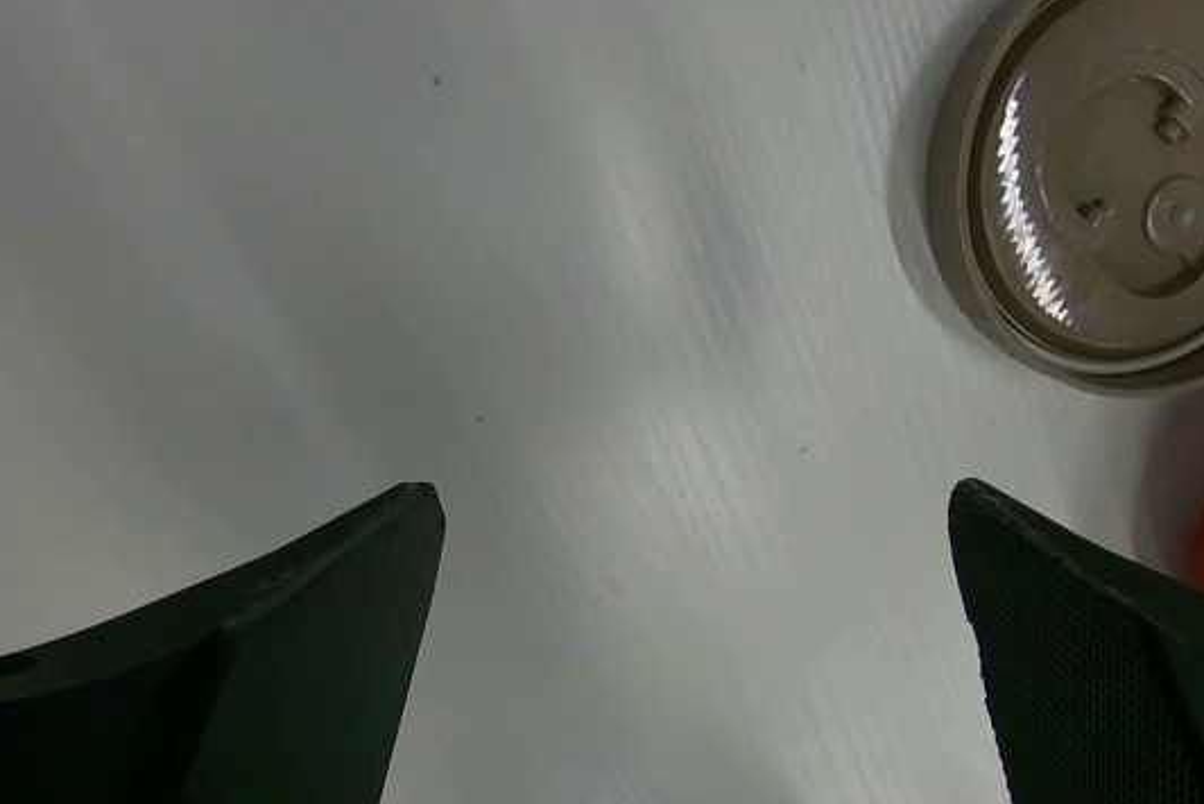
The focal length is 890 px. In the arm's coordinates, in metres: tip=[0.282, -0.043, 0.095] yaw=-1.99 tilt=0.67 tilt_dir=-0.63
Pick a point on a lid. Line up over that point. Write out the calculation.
Lid: at (1150, 168)
Spot straight below the gripper: (641, 402)
Gap right in the picture ≈ 0.134 m
Gap up in the picture ≈ 0.058 m
Picture right, in the arm's axes = (cos(yaw), sin(yaw)) = (cos(-1.99), sin(-1.99)) = (-0.407, -0.913)
Picture up, in the arm's axes = (-sin(yaw), cos(yaw)) = (0.913, -0.407)
Move = gap right * picture right + gap up * picture up = 0.134 * (-0.407, -0.913) + 0.058 * (0.913, -0.407) = (-0.002, -0.146) m
Target = tip + move = (0.282, -0.043) + (-0.002, -0.146) = (0.280, -0.189) m
Length of the move = sqrt((-0.002)^2 + (-0.146)^2) = 0.146 m
Lined up to begin with (within 0.02 m)? 0.146 >= 0.02, so no
